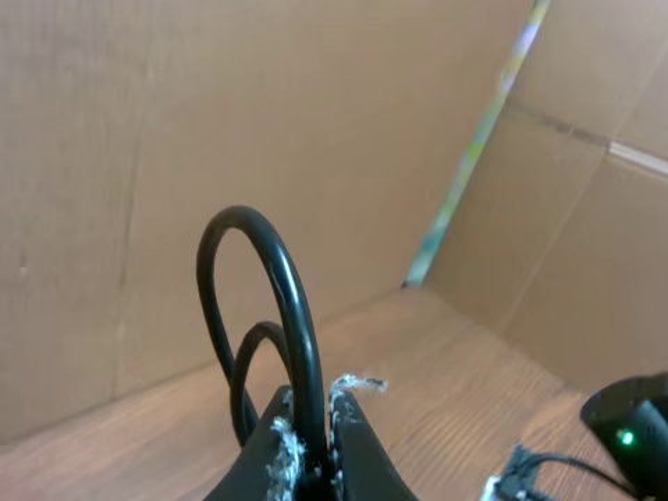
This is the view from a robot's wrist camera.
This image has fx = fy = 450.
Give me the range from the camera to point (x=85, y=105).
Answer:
About 14.4 inches.
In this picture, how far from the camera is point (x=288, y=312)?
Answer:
About 3.2 inches from the camera.
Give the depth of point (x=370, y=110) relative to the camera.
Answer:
25.1 inches, roughly.
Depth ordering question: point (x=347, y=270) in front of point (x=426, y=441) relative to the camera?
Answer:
No
